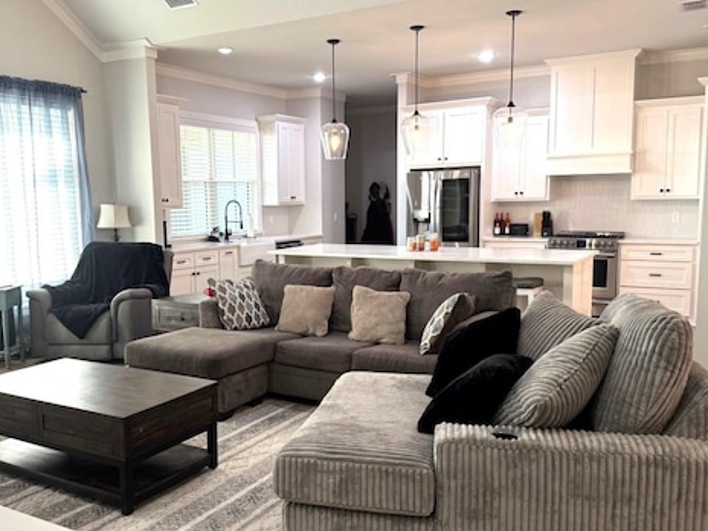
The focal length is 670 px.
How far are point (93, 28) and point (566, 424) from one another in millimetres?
6026

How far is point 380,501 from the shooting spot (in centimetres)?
234

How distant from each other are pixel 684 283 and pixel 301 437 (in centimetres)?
568

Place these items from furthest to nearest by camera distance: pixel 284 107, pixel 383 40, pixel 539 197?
pixel 284 107 → pixel 539 197 → pixel 383 40

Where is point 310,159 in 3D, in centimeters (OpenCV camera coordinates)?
(-61, -147, 930)

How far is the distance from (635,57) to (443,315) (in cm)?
460

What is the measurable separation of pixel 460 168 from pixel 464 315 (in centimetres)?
433

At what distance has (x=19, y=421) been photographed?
3.18 metres

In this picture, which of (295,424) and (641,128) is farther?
(641,128)

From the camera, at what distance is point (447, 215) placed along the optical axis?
8052mm

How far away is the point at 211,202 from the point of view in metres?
8.36

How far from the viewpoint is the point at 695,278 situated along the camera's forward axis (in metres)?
6.97

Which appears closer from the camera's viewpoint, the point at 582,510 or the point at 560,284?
the point at 582,510

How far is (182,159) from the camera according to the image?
7826mm

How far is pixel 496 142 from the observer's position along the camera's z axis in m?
8.00

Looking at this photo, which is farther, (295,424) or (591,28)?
(591,28)

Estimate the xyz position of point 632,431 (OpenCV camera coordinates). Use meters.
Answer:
(0.93, 0.56, 2.30)

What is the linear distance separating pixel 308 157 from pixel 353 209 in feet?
6.84

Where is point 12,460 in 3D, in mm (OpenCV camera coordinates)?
(-1735, 989, 3311)

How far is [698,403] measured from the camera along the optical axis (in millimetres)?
2263

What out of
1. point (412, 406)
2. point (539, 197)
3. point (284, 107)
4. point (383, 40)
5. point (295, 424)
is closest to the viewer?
point (412, 406)

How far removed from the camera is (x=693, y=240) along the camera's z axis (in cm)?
712

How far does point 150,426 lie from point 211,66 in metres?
5.52
